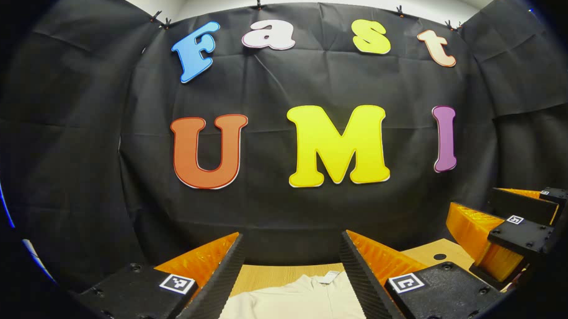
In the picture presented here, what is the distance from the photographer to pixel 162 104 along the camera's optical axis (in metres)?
0.690

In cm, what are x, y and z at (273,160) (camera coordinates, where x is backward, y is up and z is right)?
(-66.5, -0.3, -3.5)

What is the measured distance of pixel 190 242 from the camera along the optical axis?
67.3cm

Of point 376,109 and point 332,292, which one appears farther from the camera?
point 376,109

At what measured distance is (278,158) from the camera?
66.5cm

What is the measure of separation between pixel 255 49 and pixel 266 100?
27.7cm

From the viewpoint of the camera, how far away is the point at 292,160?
0.662 meters

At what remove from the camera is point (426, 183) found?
24.86 inches

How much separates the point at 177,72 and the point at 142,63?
23.7cm

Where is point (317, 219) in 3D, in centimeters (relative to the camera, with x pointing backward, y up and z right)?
(-65.6, -23.9, 11.3)

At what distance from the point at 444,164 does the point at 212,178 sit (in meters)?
0.918

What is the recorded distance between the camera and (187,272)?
79 mm

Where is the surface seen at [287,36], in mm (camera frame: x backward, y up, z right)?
(-693, 590, 5)

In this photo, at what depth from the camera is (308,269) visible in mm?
612

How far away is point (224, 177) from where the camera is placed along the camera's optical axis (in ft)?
2.217

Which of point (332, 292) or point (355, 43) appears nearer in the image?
point (332, 292)

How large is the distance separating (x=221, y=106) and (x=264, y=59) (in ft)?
0.896

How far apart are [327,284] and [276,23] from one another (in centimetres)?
116.0

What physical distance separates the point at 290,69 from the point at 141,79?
0.685m

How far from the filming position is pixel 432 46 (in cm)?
61.8
